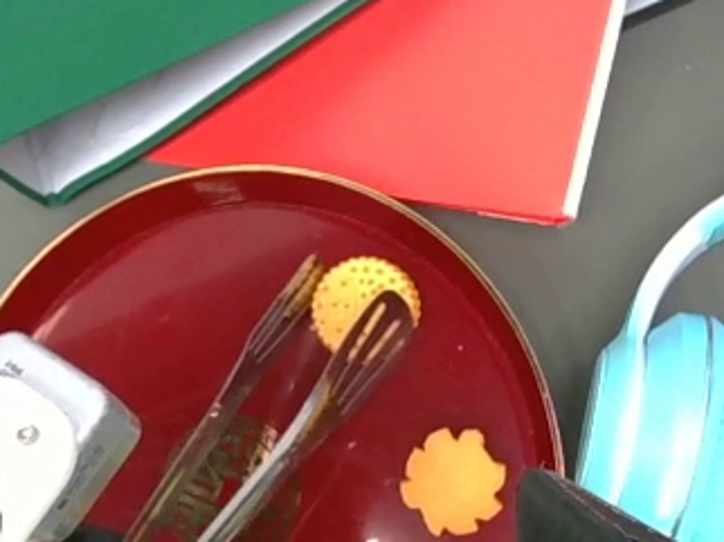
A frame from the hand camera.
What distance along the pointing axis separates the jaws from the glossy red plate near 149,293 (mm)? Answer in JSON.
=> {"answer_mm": 235}
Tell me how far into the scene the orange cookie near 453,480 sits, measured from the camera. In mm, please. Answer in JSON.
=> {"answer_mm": 369}
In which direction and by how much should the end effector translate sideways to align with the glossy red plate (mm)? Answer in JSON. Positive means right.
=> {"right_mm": -59}
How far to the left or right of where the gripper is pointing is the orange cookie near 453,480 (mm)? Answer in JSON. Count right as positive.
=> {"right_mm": 78}
